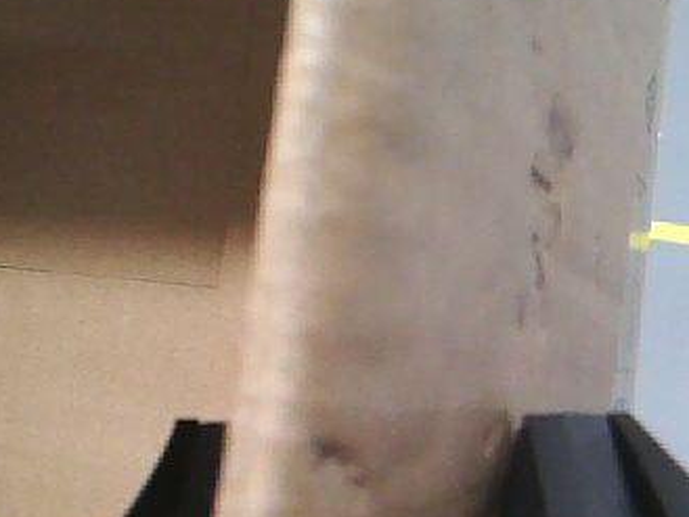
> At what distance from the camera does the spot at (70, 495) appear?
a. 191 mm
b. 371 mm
b
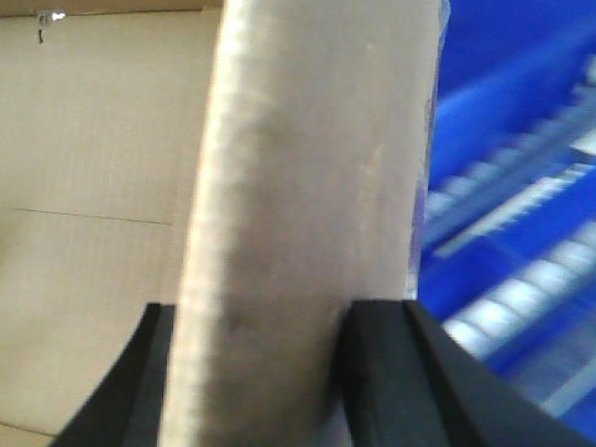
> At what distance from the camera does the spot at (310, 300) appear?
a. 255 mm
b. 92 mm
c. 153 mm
b
